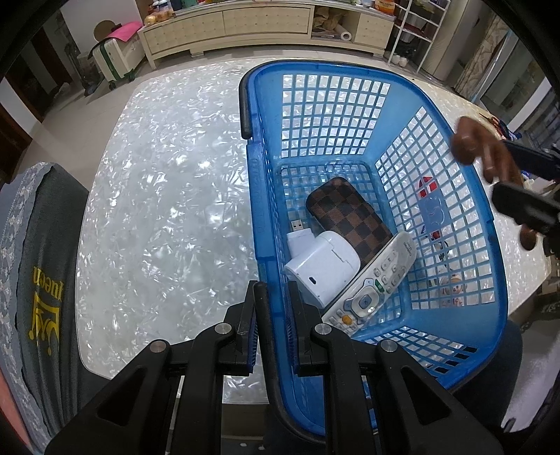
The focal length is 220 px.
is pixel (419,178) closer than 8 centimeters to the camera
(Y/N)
N
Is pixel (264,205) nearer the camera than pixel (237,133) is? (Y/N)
Y
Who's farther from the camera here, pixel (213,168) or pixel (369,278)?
Probably pixel (213,168).
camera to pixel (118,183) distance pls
It's roughly 25.4 centimeters from the lens.
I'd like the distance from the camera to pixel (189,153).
Around 26.6 centimeters.
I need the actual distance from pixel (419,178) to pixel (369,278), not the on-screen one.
Best guess: 11.6 centimeters.
